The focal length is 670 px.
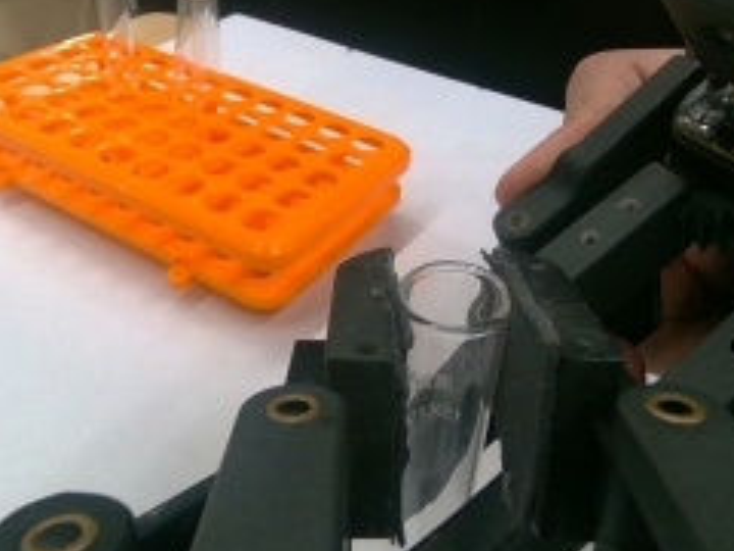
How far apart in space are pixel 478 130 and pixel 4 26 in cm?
197.7

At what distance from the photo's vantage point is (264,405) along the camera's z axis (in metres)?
0.07

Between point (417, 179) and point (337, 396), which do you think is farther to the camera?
point (417, 179)

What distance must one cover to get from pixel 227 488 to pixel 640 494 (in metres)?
0.04

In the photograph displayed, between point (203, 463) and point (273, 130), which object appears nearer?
point (203, 463)

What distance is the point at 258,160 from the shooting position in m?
0.33

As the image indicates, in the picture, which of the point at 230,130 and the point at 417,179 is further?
the point at 417,179

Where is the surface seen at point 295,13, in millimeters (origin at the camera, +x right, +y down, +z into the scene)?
(-143, -521, 1341)

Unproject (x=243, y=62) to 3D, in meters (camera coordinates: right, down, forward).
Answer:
(-0.099, -0.169, 0.537)

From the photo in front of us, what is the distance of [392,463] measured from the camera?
0.08 m

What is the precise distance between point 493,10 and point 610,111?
102.6 centimetres

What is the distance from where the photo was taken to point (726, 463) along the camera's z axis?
0.06 m

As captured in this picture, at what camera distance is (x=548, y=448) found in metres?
0.08

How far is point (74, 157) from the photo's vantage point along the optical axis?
1.065 feet

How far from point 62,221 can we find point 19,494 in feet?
0.56

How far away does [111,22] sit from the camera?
345mm

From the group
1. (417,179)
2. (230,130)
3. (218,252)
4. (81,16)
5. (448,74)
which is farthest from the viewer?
(81,16)

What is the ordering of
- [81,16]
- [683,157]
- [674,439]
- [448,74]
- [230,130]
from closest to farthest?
1. [674,439]
2. [683,157]
3. [230,130]
4. [448,74]
5. [81,16]

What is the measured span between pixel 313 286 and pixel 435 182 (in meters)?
0.13

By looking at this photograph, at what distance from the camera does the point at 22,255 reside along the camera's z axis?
1.122ft

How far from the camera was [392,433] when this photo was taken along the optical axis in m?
0.08

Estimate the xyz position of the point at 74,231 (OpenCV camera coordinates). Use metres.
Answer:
(-0.157, -0.024, 0.359)

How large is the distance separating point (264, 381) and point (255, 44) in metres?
0.37
